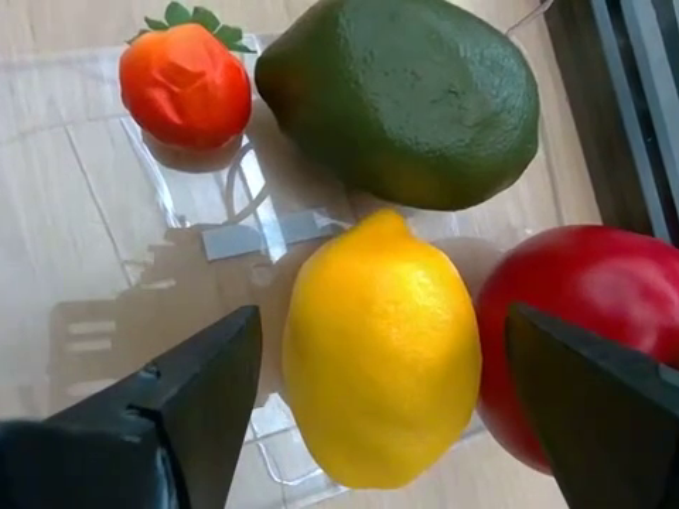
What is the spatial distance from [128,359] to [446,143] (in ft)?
0.348

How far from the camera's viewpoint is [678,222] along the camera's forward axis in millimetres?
164

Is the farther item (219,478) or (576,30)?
(576,30)

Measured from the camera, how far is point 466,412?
0.102 metres

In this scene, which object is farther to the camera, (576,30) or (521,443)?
(576,30)

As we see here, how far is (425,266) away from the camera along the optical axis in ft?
0.332

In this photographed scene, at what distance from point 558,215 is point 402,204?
0.284ft

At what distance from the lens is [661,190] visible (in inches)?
6.44

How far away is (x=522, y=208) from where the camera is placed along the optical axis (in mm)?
172

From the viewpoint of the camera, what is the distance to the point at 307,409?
0.102 metres

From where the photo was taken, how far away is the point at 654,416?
0.061 meters

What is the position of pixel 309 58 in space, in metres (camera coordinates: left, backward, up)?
(0.007, -0.110, 0.047)

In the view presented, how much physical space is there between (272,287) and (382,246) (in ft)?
0.169

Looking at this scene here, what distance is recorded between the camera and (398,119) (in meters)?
0.106

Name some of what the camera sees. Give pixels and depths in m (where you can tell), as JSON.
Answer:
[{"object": "red tomato", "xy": [611, 332]}, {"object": "lemon", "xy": [376, 347], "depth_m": 0.093}, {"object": "green avocado", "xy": [399, 96], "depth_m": 0.106}]

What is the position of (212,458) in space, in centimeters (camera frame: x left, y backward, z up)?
(2.2, -7.8, -3.5)

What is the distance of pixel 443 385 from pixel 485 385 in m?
0.021

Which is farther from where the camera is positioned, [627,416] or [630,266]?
[630,266]
